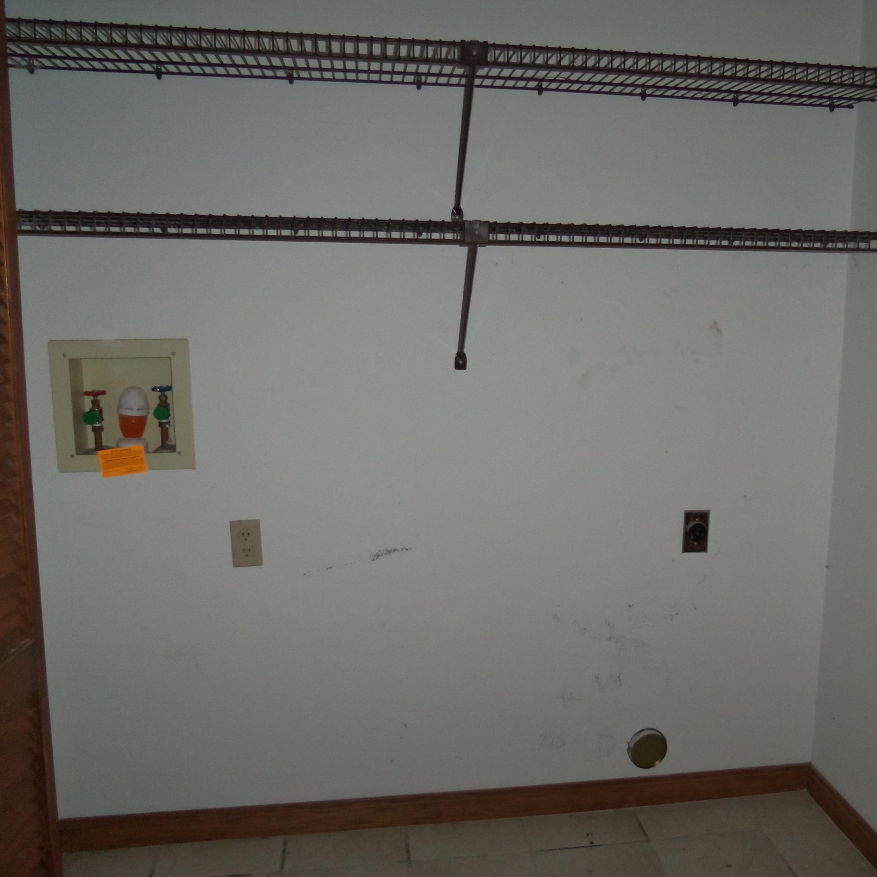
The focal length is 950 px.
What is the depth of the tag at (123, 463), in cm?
220.2
